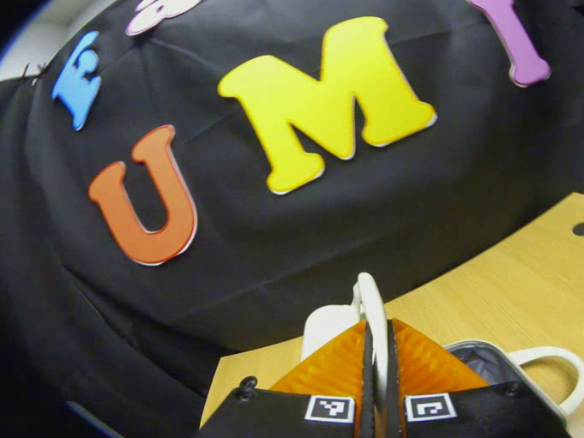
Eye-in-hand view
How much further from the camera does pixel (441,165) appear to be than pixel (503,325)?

14.2 centimeters

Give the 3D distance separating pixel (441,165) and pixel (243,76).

42.7 centimeters

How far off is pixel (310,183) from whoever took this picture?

48.4 centimeters

